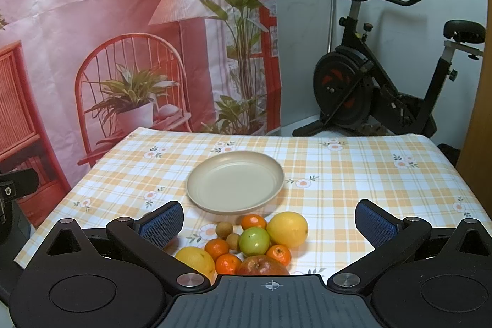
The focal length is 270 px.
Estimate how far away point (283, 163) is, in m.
0.603
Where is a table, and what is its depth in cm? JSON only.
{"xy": [370, 176], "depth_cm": 53.3}
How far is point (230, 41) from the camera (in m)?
1.013
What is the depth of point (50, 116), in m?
0.595
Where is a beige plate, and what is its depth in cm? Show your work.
Position in the image: (235, 181)
Opposite edges: (185, 191), (284, 175)
Size in the image = √((284 - 185)² + (191 - 175)²) = 100 px
Real size ≈ 19.8 cm
Distance = focal length · real size / size in the image = 270 · 19.8 / 100 = 53.5 cm
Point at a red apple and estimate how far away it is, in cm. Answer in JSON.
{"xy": [262, 267], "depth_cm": 30.4}
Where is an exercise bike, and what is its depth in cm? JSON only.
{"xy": [381, 77], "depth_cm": 128.7}
